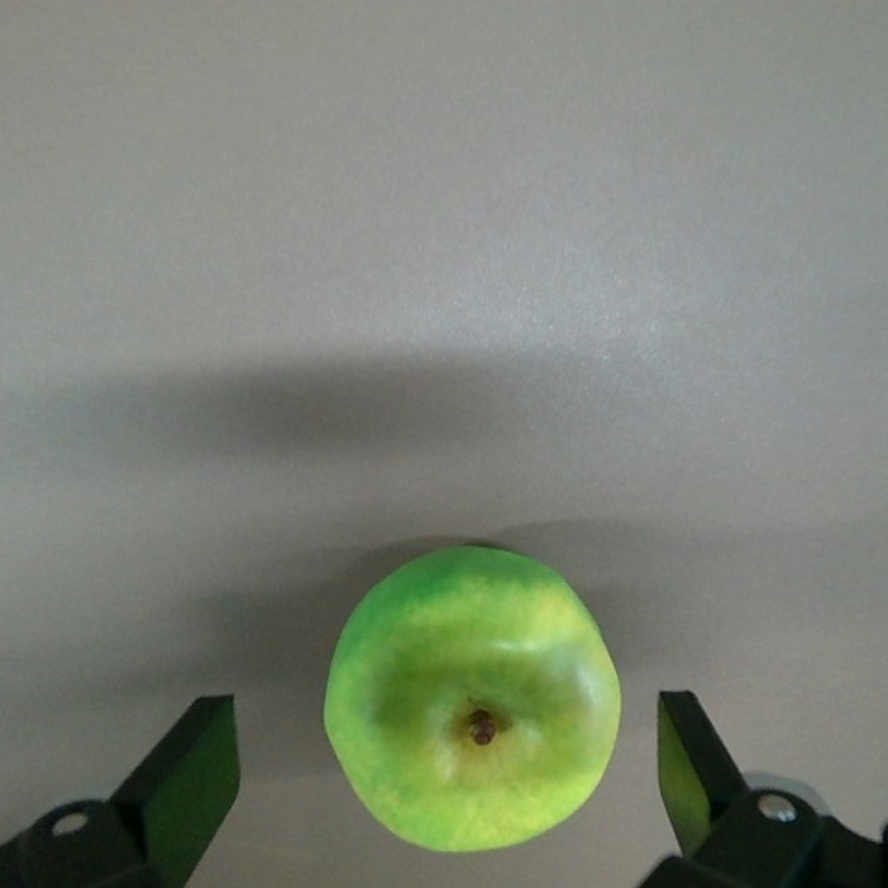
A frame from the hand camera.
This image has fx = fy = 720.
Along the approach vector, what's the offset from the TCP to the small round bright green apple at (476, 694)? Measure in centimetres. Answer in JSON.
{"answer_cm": 2.0}
